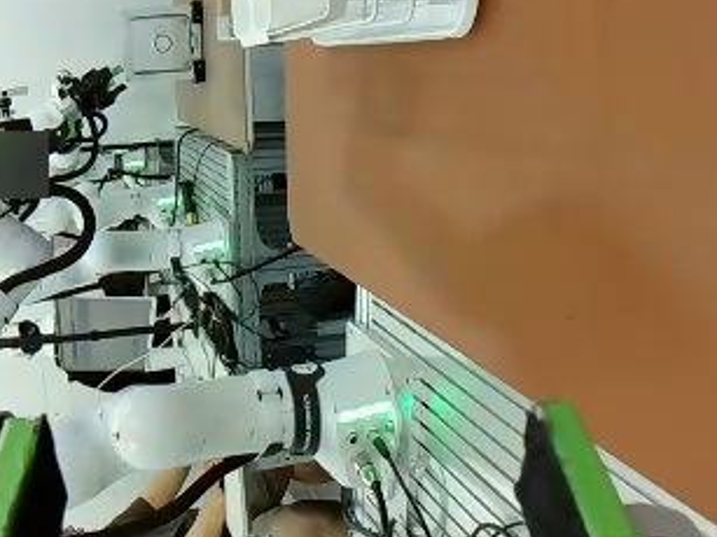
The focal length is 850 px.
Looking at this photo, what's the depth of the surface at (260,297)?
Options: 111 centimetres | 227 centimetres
227 centimetres
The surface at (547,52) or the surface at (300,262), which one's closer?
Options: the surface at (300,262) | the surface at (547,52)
the surface at (547,52)
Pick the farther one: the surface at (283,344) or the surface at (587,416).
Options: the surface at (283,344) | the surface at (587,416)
the surface at (283,344)
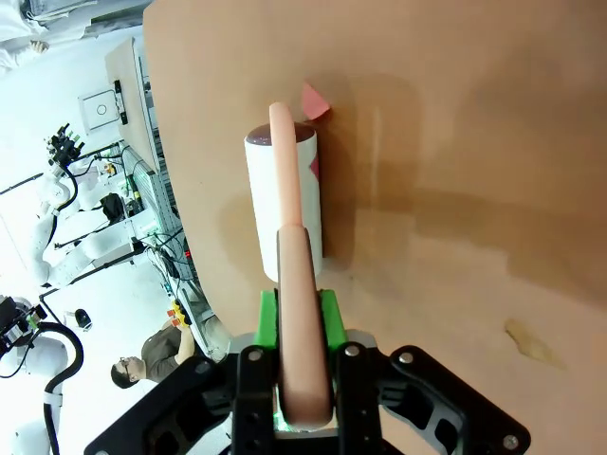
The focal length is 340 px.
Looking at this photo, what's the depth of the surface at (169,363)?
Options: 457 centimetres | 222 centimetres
222 centimetres
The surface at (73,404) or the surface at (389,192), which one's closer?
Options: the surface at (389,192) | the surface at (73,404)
the surface at (389,192)
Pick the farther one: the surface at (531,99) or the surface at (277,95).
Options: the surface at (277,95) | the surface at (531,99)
the surface at (277,95)
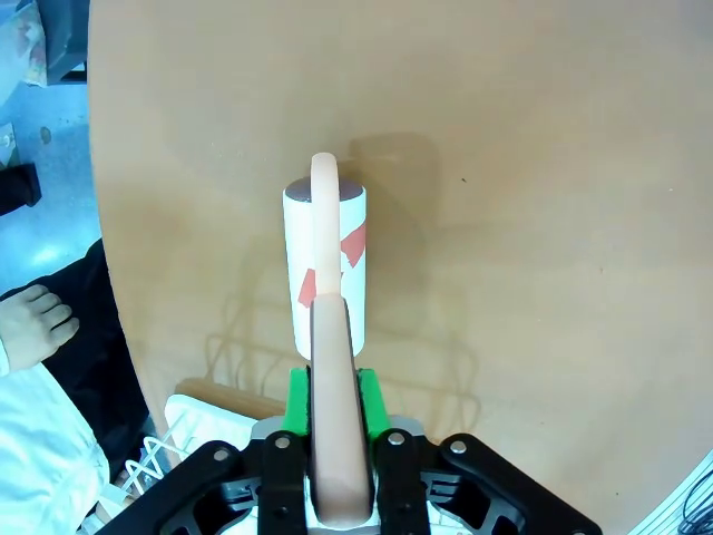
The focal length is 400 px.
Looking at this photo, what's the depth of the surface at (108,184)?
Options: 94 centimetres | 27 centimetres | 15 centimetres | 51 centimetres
27 centimetres
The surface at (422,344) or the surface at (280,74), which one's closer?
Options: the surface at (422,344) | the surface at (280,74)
the surface at (280,74)
